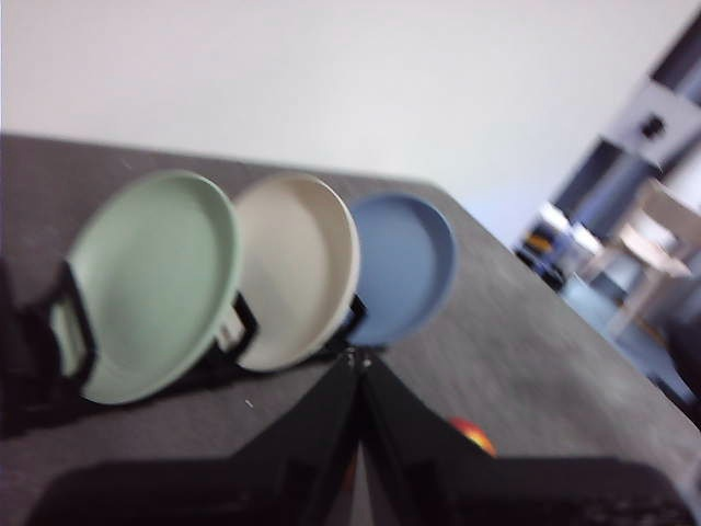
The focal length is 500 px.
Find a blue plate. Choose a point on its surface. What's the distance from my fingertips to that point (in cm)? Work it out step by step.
Where the fingertips would meet: at (358, 363), depth ≈ 13.3 cm
Blue plate: at (408, 241), depth ≈ 61.0 cm
Forward = object depth - fingertip depth = 61.0 - 13.3 = 47.7 cm
Right of the fingertips ≈ 6.1 cm
Down from the fingertips ≈ -5.4 cm
Straight-line distance = √(forward² + right² + down²) = √(47.7² + 6.1² + (-5.4)²) = 48.4 cm
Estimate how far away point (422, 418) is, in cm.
9.2
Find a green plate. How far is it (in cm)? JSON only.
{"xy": [154, 260], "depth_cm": 44.0}
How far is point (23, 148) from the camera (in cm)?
63.2
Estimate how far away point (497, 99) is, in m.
1.13
